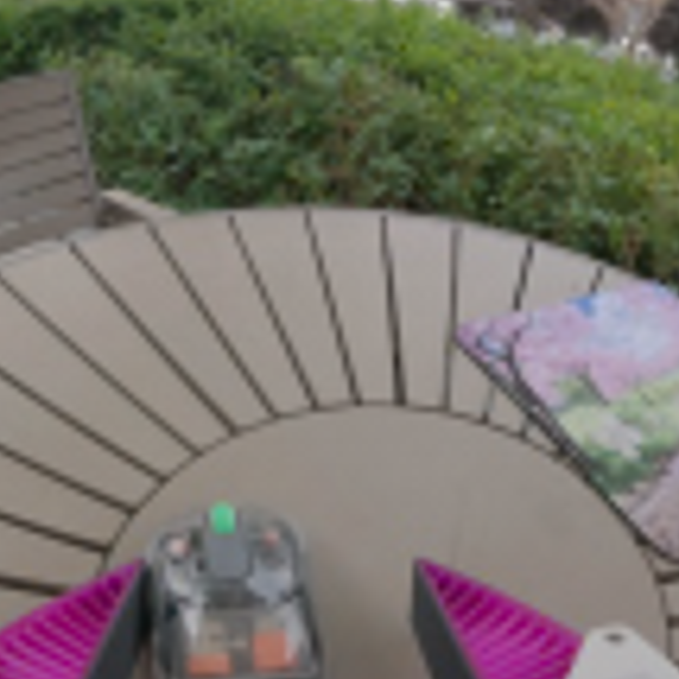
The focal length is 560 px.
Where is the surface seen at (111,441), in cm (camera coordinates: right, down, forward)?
(-11.6, 5.2, 26.5)

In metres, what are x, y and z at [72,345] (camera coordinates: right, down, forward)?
(-0.170, 0.003, 0.328)

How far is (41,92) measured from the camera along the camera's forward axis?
2.606 ft

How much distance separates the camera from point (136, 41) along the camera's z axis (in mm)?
2581

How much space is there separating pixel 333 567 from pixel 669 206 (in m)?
1.50

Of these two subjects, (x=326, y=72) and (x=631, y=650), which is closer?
(x=631, y=650)

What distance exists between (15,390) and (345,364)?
0.657ft

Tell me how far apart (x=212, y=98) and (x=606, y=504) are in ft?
8.14

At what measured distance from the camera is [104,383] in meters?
0.30

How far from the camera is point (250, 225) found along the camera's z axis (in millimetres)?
503

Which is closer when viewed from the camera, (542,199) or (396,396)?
(396,396)

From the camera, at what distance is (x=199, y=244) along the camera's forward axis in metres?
0.46

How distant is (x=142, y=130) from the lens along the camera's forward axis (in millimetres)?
2157

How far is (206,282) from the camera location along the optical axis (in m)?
0.41

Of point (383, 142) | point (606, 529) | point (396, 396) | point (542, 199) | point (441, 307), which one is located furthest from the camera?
point (383, 142)

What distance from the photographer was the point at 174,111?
7.120 feet

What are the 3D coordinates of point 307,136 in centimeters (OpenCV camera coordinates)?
(-10.8, -77.0, 200.7)

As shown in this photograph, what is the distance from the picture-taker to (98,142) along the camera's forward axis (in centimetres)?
223.4

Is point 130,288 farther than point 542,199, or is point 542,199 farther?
point 542,199

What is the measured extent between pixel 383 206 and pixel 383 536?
1689 mm

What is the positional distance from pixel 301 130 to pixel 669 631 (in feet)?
6.79

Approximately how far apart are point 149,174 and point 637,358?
2239 mm

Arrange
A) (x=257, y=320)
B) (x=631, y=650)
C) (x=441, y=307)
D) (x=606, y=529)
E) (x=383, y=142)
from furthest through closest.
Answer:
1. (x=383, y=142)
2. (x=441, y=307)
3. (x=257, y=320)
4. (x=606, y=529)
5. (x=631, y=650)
